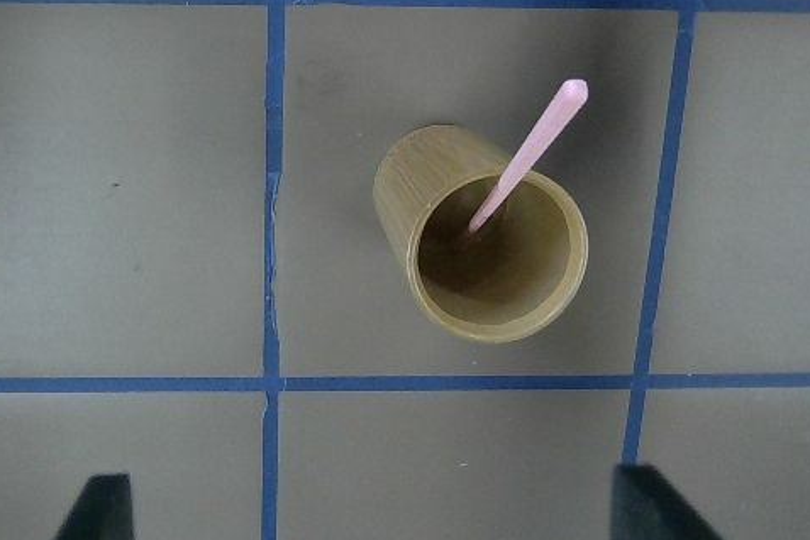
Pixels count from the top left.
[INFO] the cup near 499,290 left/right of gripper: right
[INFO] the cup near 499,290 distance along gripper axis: 23.3 centimetres
